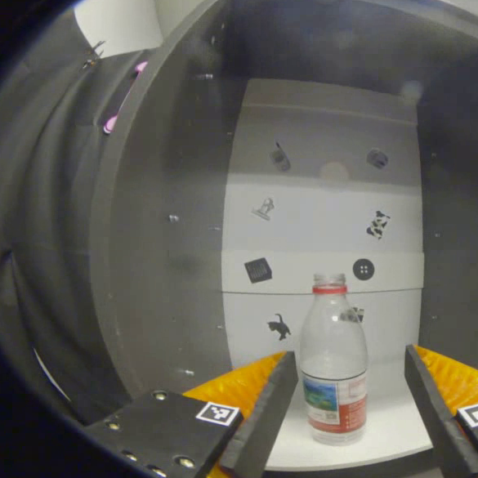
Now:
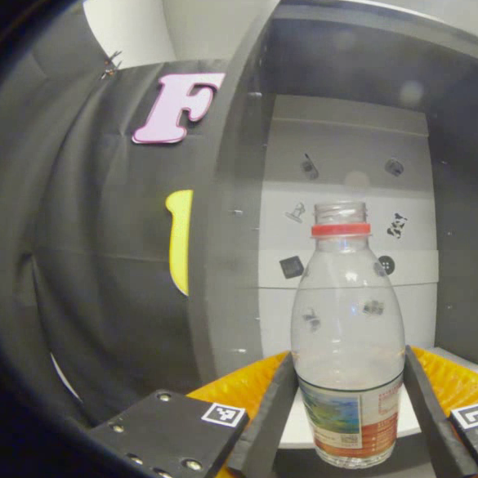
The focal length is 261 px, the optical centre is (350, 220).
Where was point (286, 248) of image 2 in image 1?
[252, 249]
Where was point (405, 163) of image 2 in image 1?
[390, 154]
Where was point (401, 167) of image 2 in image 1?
[385, 158]
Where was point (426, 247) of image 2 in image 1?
[411, 250]
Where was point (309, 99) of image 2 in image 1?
[285, 82]
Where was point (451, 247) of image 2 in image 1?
[438, 250]
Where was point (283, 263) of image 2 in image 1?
[249, 266]
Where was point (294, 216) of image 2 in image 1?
[261, 213]
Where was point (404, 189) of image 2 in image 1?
[388, 184]
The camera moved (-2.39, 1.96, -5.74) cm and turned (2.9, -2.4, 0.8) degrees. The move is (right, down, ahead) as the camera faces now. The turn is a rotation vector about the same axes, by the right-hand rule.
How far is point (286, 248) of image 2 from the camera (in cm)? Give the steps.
Match in image 1: (252, 249)
Lens distortion: too large to triangulate
Estimated depth ~ 44.5 cm
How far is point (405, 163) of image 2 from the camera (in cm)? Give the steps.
Match in image 1: (390, 154)
Lens distortion: too large to triangulate
Estimated depth ~ 55.0 cm
